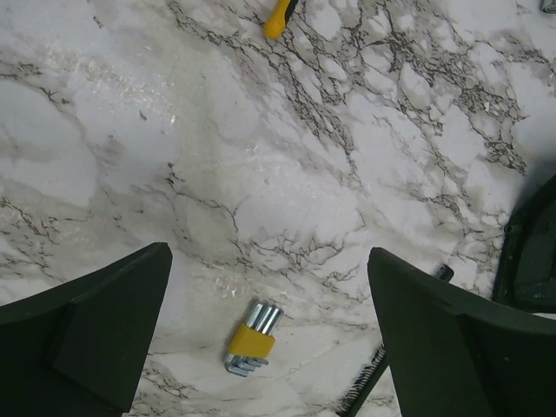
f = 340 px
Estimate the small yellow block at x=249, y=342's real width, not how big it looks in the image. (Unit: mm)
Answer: About 20 millimetres, judging by the image.
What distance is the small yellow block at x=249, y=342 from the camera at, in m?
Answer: It's roughly 0.253 metres from the lens.
